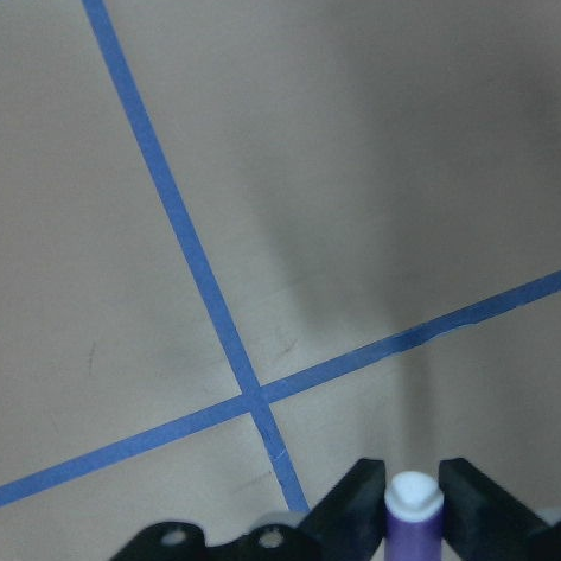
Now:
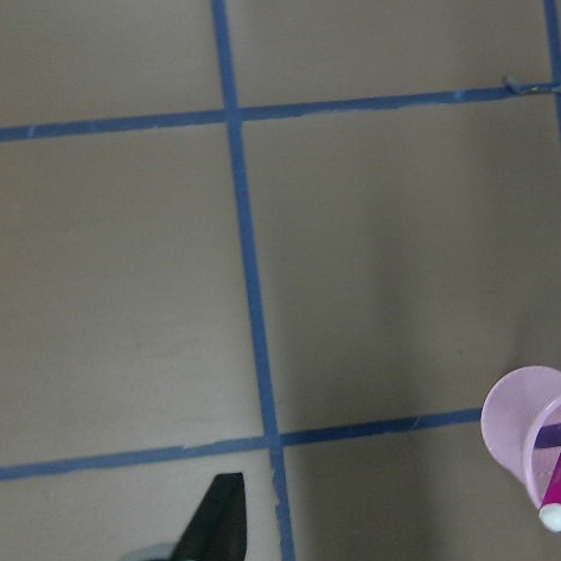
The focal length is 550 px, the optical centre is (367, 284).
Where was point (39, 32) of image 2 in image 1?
out of view
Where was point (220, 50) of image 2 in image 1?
out of view
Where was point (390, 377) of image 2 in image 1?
out of view
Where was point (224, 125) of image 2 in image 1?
out of view
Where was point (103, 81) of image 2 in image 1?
out of view
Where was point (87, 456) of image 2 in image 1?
[450, 307]
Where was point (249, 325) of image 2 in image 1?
out of view
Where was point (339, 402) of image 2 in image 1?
out of view
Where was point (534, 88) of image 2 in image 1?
out of view
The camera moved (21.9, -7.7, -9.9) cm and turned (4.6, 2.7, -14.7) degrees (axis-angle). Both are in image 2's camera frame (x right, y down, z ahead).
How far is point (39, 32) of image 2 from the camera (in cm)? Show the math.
Same point in image 1: out of view, so can't triangulate
Depth by eye ~ 38.8 cm
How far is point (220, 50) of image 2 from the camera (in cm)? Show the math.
Same point in image 1: out of view, so can't triangulate
Depth by eye ~ 39.9 cm
